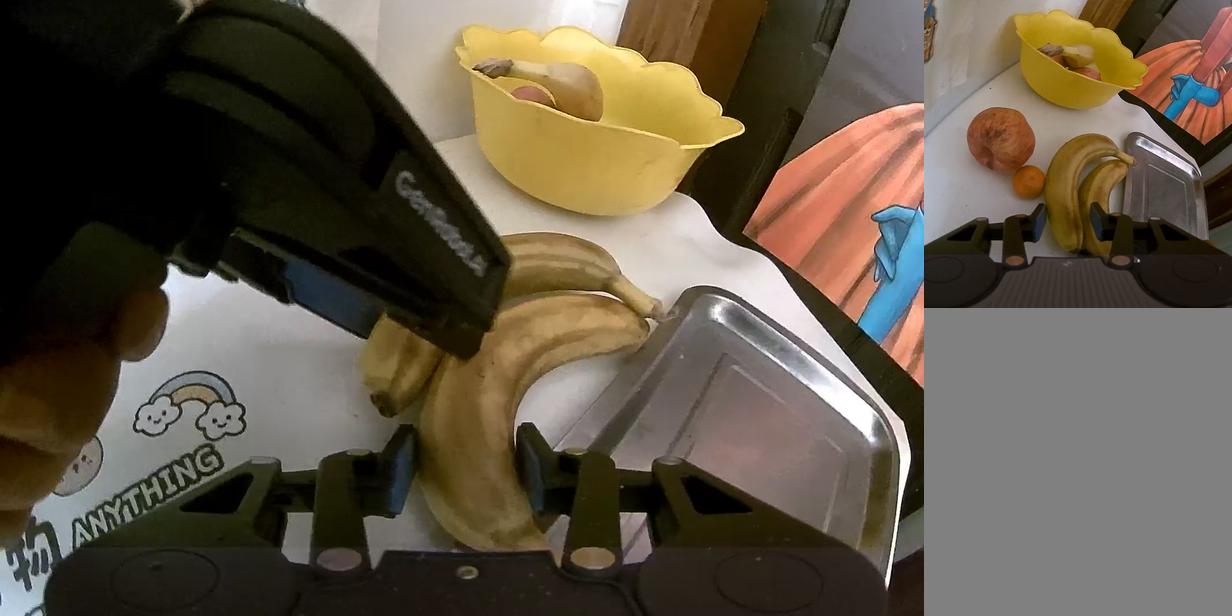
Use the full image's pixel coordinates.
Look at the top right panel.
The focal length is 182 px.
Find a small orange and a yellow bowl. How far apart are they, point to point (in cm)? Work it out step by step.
Small orange: pixel (1029, 181), depth ≈ 16.6 cm
Yellow bowl: pixel (1079, 78), depth ≈ 18.3 cm
Offset across the image ≈ 12.1 cm
Depth offset = 18.3 - 16.6 = 1.7 cm
Straight-line distance = √(offset across the image² + depth offset²) = √(12.1² + 1.7²) = 12.2 cm
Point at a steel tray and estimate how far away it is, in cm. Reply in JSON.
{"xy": [1164, 187], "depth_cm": 27.5}
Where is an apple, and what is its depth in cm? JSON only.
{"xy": [1000, 139], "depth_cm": 13.8}
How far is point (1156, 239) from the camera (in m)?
0.07
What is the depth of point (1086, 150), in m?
0.20
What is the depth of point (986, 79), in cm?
24.2
